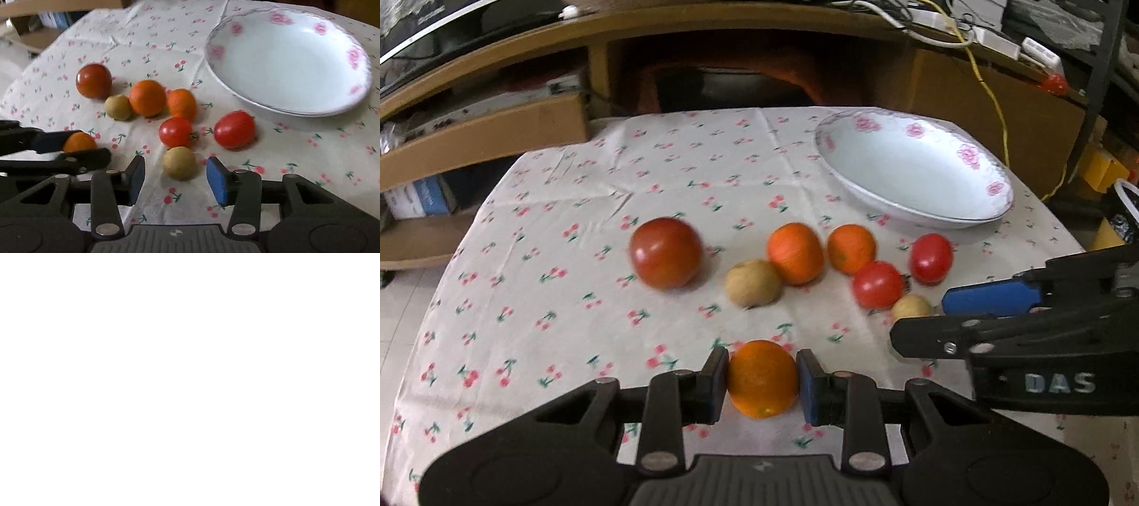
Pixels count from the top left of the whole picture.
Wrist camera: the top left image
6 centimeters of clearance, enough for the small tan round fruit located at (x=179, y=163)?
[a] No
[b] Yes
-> [b] Yes
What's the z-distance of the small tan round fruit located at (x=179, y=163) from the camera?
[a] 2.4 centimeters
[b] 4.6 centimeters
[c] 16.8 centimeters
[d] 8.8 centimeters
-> [c] 16.8 centimeters
